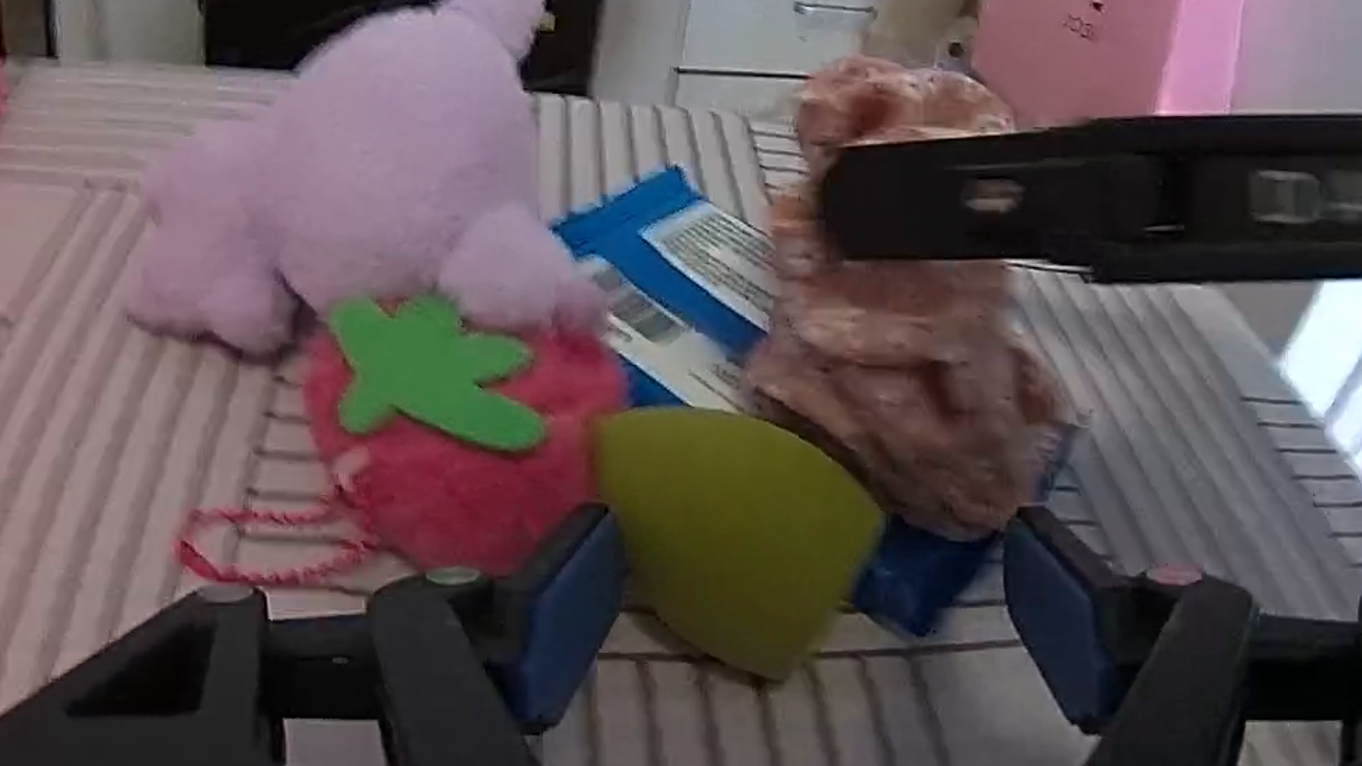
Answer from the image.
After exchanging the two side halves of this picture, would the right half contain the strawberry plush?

Yes

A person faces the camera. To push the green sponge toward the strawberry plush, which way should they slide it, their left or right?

Right

